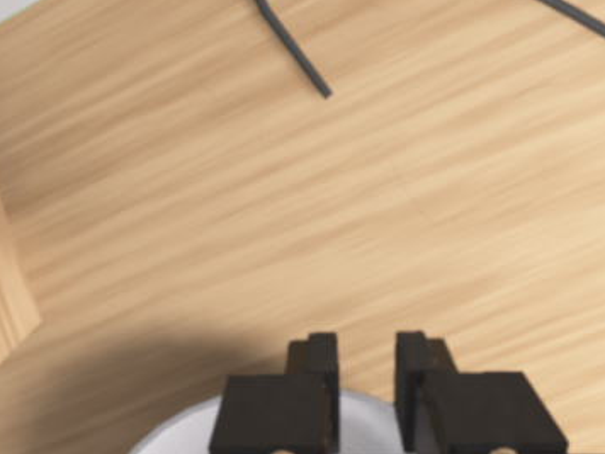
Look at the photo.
Relative to the camera, the spot at (x=17, y=320) sits at a depth of 22.6 cm.
The distance between the camera and the spot at (x=114, y=131) comes out to 21.7 cm.
The spot at (x=434, y=325) sits 24.2 cm from the camera.
The spot at (x=590, y=376) and the spot at (x=491, y=262) are 7.9 cm apart.
In camera coordinates, the spot at (x=491, y=262) has a depth of 23.2 cm.
